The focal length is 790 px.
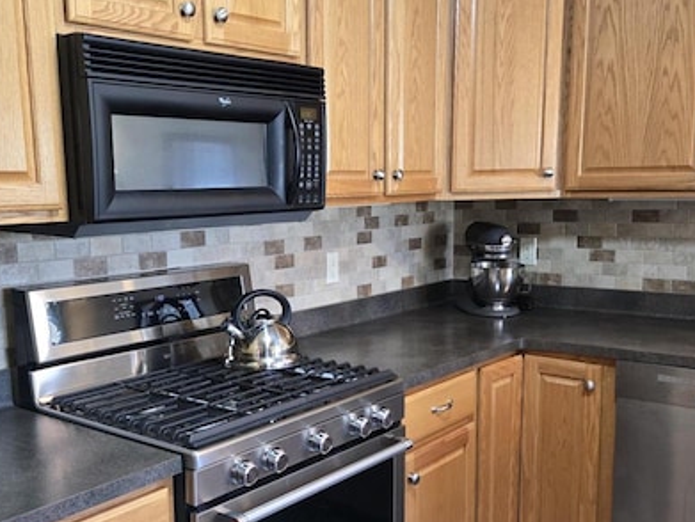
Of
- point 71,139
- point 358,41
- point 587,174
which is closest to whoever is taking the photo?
point 71,139

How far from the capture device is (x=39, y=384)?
1744 mm

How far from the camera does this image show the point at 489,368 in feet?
7.86

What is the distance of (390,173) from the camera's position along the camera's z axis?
2401 mm

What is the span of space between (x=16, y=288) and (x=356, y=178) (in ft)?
3.20

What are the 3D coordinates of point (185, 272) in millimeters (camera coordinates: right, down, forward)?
(-438, 32, 2112)

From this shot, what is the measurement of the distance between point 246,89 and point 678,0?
56.5 inches

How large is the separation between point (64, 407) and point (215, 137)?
694 mm

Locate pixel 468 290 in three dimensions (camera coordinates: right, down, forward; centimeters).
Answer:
(48, 12, 316)

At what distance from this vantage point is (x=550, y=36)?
8.59ft

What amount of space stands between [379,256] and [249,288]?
2.37ft

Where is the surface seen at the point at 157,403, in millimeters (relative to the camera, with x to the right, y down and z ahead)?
(-419, 315, 1700)

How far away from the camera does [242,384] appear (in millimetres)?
1848

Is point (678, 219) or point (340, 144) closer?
point (340, 144)

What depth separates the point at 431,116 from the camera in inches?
101

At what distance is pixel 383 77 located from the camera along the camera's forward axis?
2357 mm

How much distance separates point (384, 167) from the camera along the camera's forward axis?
2.38m

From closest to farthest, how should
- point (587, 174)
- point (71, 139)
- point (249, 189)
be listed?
point (71, 139) → point (249, 189) → point (587, 174)

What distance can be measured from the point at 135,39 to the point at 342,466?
1026 millimetres

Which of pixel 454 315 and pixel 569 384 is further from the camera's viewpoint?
pixel 454 315

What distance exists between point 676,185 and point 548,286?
700 millimetres

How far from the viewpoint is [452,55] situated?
8.61ft

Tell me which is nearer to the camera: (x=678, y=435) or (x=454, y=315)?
(x=678, y=435)
